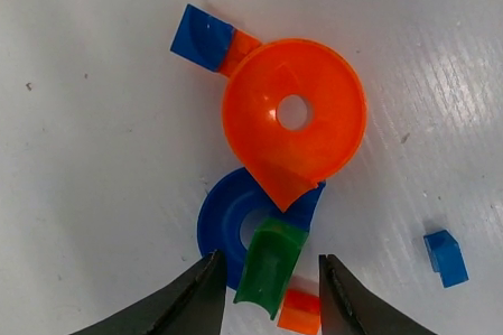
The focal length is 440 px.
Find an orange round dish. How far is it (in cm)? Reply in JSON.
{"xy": [292, 120], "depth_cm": 15.5}
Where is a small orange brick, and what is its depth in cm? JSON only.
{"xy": [300, 313], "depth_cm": 16.9}
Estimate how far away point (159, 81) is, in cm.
16.0
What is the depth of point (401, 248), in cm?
17.2
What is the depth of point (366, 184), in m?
0.166
